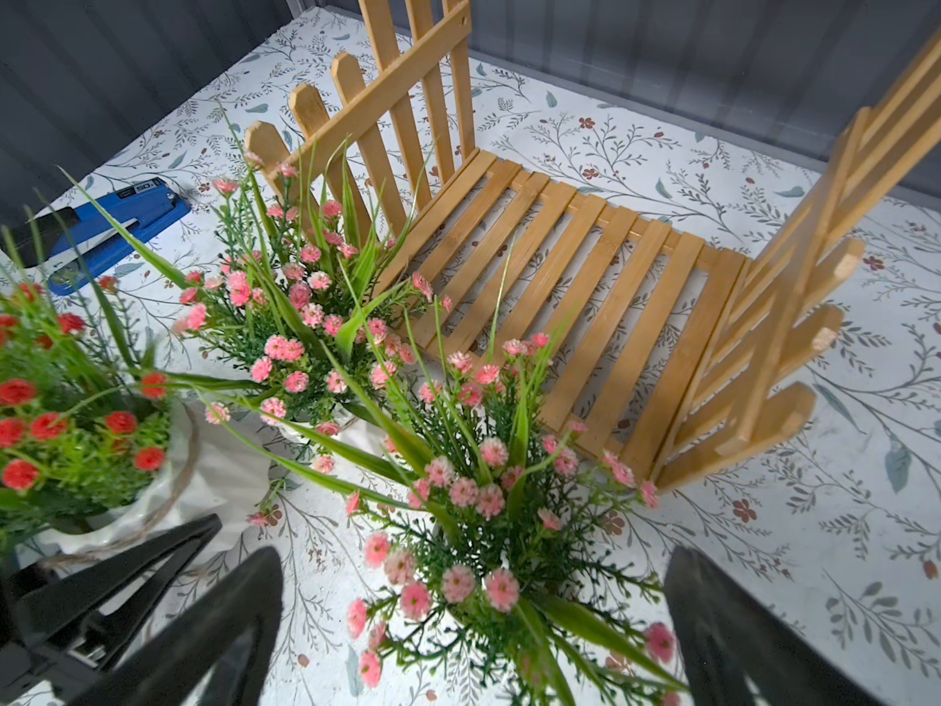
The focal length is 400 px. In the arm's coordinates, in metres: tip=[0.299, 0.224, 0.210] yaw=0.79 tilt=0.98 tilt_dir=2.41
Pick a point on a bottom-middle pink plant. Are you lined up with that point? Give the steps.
Bottom-middle pink plant: at (465, 489)
Where the gripper would land if lowered vertically: (492, 577)
Gap right in the image ≈ -0.010 m
Gap up in the image ≈ 0.026 m
Image right, in the arm's axes = (cos(yaw), sin(yaw)) = (cos(0.79), sin(0.79)) = (0.704, 0.710)
Image up, in the arm's axes = (-sin(yaw), cos(yaw)) = (-0.710, 0.704)
Move = gap right * image right + gap up * image up = -0.010 * (0.704, 0.710) + 0.026 * (-0.710, 0.704) = (-0.025, 0.011) m
New position = tip + move = (0.299, 0.224) + (-0.025, 0.011) = (0.274, 0.235) m
Length of the move = sqrt((-0.025)^2 + 0.011^2) = 0.027 m
Lined up (within 0.02 m)? 0.027 >= 0.02, so no
